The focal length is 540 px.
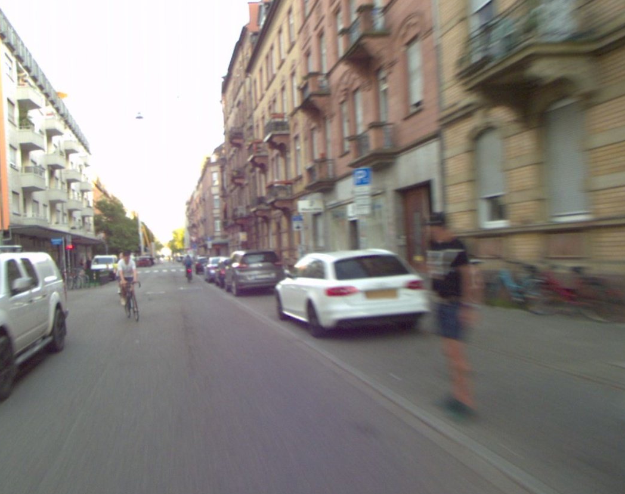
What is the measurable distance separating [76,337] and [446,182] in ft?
31.4

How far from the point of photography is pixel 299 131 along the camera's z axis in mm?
28669

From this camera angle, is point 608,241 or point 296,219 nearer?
point 608,241

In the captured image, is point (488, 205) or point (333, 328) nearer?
point (333, 328)

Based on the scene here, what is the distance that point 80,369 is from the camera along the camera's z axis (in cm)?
773

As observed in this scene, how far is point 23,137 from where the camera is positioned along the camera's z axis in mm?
31172

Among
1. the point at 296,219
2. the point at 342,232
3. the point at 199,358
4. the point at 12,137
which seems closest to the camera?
the point at 199,358

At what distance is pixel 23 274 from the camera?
7.40m

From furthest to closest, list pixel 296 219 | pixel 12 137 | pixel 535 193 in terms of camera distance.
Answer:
pixel 12 137 → pixel 296 219 → pixel 535 193

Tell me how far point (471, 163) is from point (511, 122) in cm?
160

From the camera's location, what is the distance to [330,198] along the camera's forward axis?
77.5ft

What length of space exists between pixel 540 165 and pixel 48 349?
30.5 feet

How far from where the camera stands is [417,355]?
8.18 m

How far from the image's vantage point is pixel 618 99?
9411mm

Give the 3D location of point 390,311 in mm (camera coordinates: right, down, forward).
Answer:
(1067, 991, 8614)

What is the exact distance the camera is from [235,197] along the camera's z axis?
54.7 meters

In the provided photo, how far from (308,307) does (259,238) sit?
34.4 meters

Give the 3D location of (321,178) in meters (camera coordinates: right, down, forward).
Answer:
(0.11, -2.76, 22.67)

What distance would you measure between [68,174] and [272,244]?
72.3 feet

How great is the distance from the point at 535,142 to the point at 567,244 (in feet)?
6.74

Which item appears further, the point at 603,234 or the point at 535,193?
the point at 535,193

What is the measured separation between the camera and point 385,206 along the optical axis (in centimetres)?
1794

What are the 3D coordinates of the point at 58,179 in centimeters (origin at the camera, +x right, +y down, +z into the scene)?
(-2123, -562, 4187)
